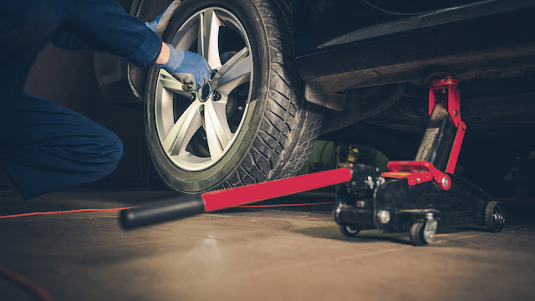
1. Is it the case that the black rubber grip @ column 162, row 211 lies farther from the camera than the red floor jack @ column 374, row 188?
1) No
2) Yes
1)
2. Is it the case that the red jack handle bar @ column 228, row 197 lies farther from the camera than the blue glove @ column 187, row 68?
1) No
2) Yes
1)
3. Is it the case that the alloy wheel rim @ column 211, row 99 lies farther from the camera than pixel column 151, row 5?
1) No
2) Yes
1)
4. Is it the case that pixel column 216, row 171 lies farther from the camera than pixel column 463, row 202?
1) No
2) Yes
2)
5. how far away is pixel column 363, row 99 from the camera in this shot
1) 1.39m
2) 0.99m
1)
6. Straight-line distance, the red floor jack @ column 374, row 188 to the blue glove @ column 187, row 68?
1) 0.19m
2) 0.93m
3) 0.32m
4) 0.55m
4)
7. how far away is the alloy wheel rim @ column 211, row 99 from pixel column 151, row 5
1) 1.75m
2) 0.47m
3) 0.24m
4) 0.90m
2)
